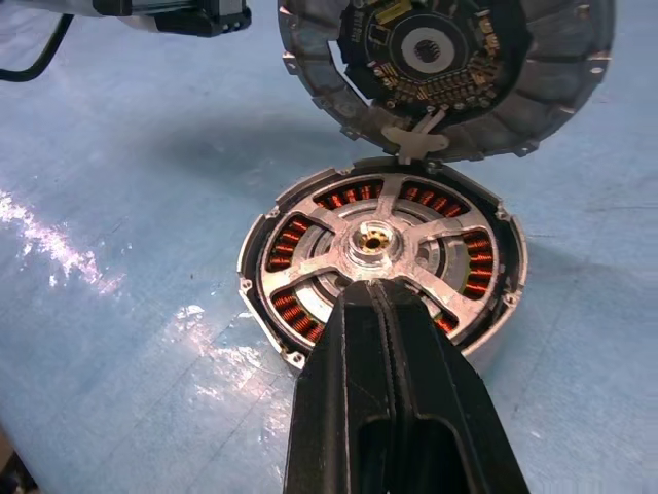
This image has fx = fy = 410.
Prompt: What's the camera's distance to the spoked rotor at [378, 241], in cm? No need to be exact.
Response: about 14 centimetres

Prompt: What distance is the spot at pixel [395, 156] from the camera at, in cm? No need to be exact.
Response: about 16 centimetres

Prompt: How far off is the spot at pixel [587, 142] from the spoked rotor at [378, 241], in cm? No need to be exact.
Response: about 14 centimetres

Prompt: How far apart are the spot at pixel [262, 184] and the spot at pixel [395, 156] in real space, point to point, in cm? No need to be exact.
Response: about 9 centimetres

